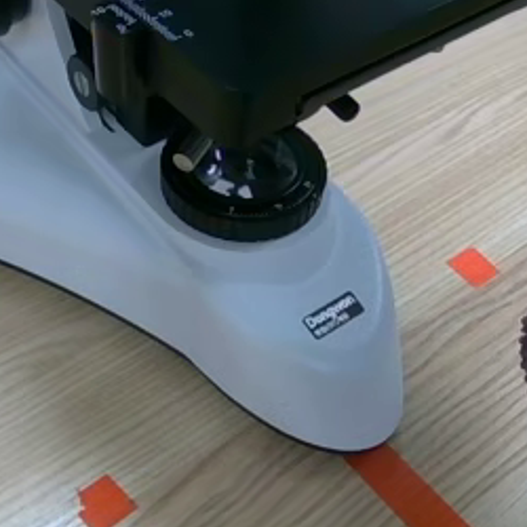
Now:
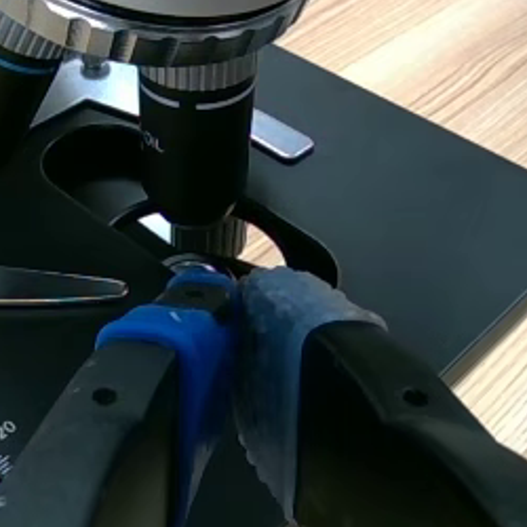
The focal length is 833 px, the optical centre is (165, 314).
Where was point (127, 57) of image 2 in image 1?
out of view
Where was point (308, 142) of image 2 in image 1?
out of view
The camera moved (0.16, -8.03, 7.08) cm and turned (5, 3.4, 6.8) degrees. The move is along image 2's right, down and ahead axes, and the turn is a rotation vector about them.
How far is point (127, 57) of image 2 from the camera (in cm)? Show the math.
In image 1: out of view, so can't triangulate
Depth by eye ≈ 12.7 cm
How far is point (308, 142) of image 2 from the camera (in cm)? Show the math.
In image 1: out of view, so can't triangulate
Depth by eye ≈ 19.8 cm
